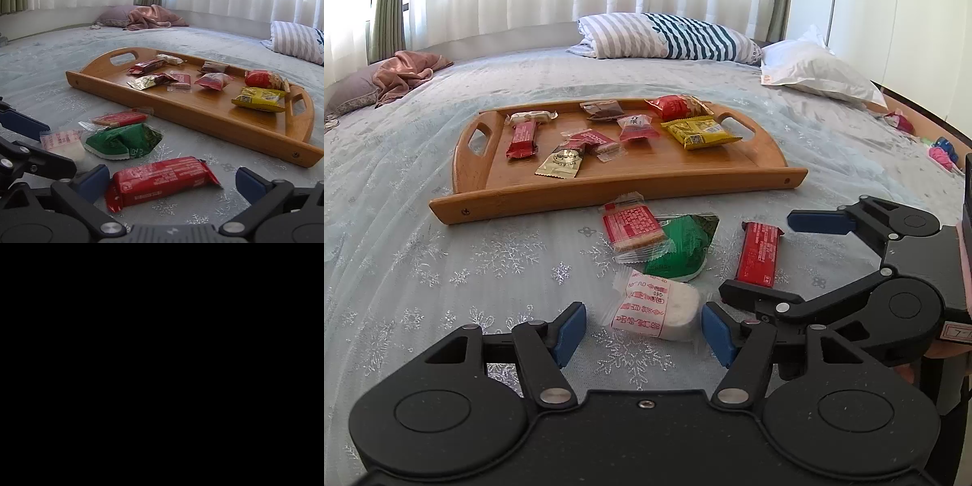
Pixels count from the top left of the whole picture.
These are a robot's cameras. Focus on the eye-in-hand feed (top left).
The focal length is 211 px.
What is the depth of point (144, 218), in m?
0.13
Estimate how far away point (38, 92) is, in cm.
28.7
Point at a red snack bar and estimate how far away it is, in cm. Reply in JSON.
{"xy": [160, 182], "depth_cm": 14.3}
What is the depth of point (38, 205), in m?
0.06
